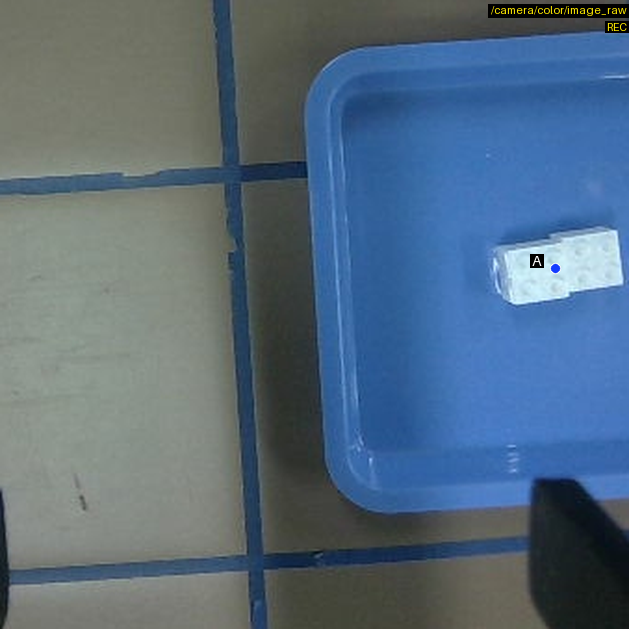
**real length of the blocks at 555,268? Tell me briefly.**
The real-world length of the blocks at 555,268 comes to approximately 69 mm.

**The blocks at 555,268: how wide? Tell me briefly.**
From the image, the width of the blocks at 555,268 is estimated at 36 mm.

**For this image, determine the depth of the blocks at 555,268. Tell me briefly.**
Looking through the camera, the blocks at 555,268 is about 492 mm away.

